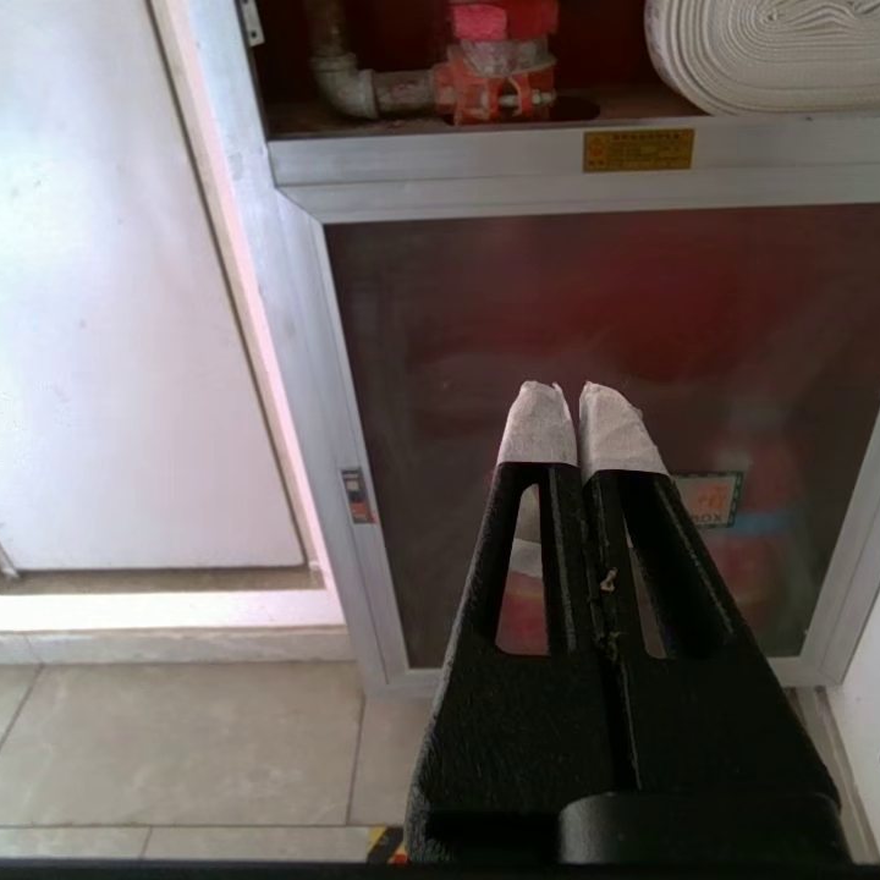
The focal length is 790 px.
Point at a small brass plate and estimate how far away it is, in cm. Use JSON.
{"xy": [637, 150], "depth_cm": 67.0}
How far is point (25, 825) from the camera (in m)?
1.222
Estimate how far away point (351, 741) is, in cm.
133.0
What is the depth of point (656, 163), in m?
0.676
